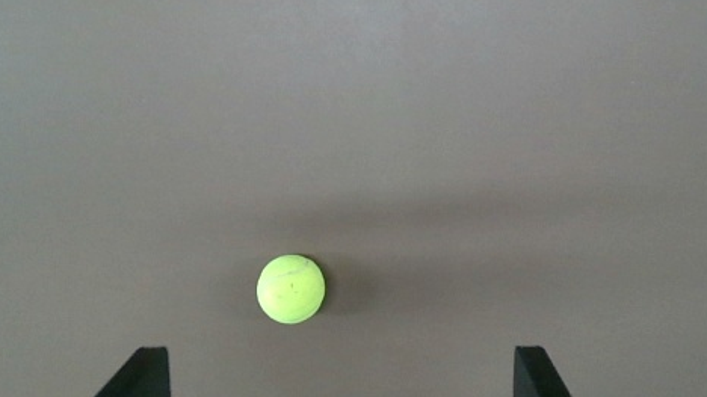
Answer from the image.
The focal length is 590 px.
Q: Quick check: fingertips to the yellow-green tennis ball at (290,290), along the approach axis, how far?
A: ~384 mm
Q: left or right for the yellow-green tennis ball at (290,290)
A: left
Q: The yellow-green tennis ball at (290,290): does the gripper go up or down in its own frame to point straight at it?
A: down
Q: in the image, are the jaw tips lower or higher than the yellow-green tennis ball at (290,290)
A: lower
